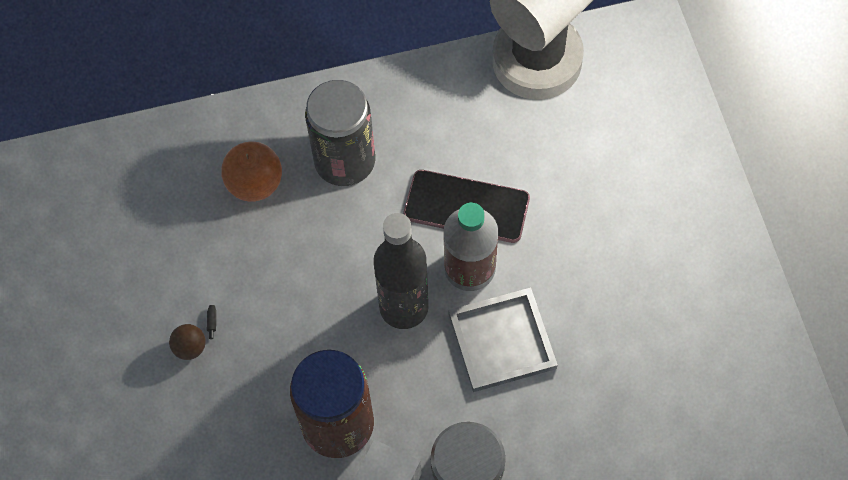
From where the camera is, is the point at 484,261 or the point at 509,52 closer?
the point at 484,261

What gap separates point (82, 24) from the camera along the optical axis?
2614mm

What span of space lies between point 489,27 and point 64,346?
1.189m

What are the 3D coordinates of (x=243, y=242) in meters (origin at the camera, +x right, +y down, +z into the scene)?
(-0.225, 0.003, 1.736)

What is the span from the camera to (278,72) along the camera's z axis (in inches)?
100.90

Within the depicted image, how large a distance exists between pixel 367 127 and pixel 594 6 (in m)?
1.062

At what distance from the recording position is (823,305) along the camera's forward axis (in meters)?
1.598

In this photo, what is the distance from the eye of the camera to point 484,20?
102.41 inches

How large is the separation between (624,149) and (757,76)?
8.33 inches

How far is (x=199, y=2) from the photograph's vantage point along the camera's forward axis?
263.0 cm

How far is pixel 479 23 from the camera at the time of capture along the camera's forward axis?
2599 millimetres

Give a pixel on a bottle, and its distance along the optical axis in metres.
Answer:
(470, 247), 1.601 metres

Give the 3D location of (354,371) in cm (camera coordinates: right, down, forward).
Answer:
(-7.5, 14.2, 150.7)

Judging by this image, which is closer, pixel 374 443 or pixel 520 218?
pixel 374 443

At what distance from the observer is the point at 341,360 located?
1.513 meters

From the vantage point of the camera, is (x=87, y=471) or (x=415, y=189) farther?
(x=415, y=189)

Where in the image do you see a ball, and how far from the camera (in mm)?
[187, 341], 1639 mm

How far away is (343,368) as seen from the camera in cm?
150.9

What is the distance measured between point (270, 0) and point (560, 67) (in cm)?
98.4
